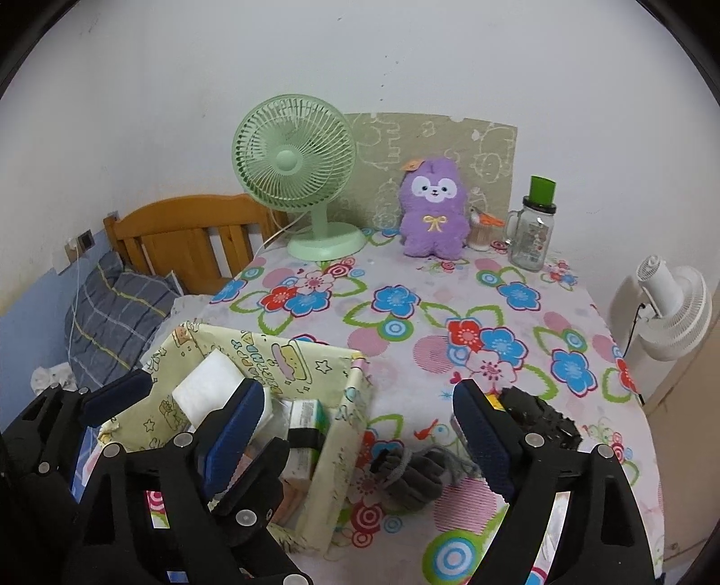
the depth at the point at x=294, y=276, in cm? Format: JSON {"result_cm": 50.4}
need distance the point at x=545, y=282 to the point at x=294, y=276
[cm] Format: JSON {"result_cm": 48.5}
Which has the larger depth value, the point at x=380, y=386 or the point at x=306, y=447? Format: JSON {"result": "point at x=380, y=386"}
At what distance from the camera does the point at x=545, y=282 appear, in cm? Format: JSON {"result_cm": 44.8}
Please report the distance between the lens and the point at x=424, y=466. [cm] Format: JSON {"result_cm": 19.3}
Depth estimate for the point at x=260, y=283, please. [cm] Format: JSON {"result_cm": 48.8}
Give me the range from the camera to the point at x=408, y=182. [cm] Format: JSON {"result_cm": 51.9}
